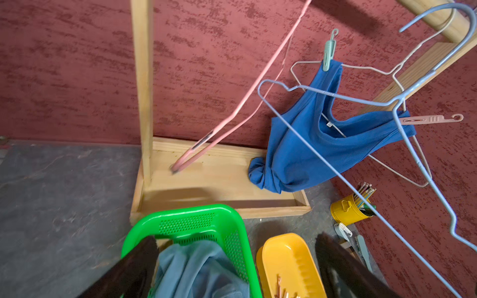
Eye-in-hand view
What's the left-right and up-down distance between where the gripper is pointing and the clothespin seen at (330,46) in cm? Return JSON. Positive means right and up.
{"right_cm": 20.7, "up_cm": 10.9}
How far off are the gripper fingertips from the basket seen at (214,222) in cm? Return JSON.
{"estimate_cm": 40.7}
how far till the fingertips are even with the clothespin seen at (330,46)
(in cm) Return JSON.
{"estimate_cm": 36.1}
